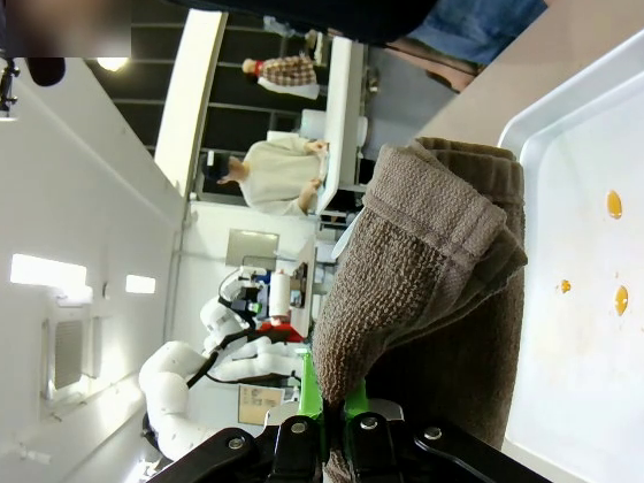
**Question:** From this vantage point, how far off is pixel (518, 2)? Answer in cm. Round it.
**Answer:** Maybe 48cm.

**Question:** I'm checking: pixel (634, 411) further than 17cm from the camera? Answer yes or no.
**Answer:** yes

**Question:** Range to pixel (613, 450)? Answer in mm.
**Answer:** Its depth is about 237mm.

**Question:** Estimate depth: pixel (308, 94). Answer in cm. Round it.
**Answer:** About 472cm.

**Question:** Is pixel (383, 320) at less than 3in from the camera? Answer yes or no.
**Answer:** no

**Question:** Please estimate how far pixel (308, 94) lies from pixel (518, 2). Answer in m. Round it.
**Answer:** I'd say 4.48m.

